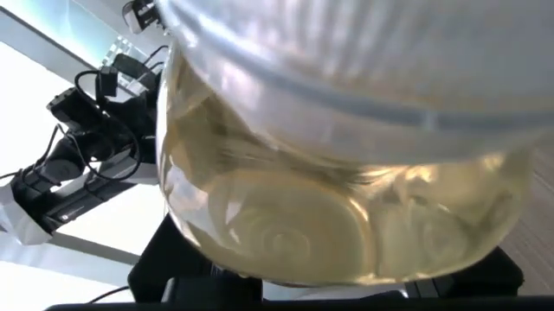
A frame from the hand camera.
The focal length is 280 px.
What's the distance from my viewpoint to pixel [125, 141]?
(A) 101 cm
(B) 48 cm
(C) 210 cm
(B) 48 cm
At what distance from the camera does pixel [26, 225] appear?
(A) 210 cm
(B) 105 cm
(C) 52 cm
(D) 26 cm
(C) 52 cm
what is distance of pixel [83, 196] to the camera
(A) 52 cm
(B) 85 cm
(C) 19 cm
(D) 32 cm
(A) 52 cm
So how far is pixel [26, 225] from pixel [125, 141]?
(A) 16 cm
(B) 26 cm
(B) 26 cm
